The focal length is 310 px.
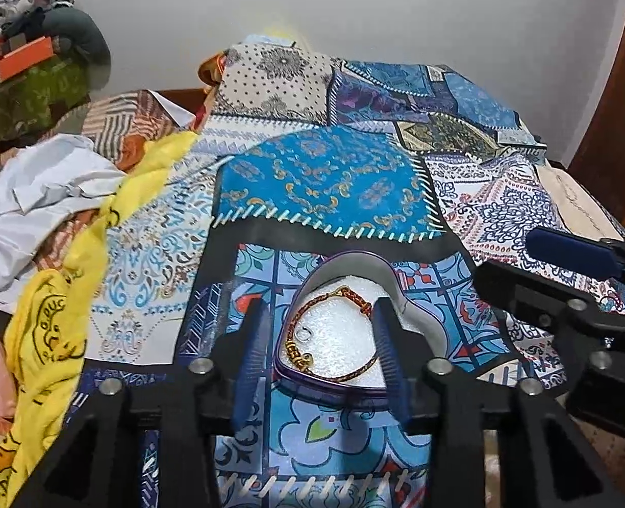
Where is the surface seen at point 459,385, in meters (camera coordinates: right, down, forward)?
(0.038, 0.035, 0.070)

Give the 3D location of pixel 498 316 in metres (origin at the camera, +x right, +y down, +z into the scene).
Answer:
(0.126, 0.045, 0.185)

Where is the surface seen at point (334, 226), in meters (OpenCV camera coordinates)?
(0.020, -0.024, 0.278)

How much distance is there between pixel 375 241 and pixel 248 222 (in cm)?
10.9

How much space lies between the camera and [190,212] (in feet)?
0.868

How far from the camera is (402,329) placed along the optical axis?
9.9cm

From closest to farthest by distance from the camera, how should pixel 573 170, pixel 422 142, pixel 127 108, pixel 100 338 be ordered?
1. pixel 100 338
2. pixel 422 142
3. pixel 127 108
4. pixel 573 170

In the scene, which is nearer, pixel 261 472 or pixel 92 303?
pixel 261 472

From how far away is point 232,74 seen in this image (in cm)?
53.4

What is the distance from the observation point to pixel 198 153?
1.502 ft

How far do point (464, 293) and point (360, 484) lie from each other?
160 millimetres

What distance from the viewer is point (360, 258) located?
212 mm

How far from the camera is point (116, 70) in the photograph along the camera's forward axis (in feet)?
3.831

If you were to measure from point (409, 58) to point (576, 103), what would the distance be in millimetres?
1329

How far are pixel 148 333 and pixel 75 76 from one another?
5.135 feet

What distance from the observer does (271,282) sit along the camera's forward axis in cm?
22.5

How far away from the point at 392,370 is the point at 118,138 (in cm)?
91.7

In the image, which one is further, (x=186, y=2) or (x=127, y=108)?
(x=186, y=2)

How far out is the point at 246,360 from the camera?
8.6cm

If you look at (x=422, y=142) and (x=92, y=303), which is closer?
(x=92, y=303)

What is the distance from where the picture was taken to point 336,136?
1.330 feet

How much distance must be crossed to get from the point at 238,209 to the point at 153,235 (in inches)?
3.18

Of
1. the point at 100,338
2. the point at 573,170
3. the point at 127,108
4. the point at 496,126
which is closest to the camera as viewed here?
the point at 100,338
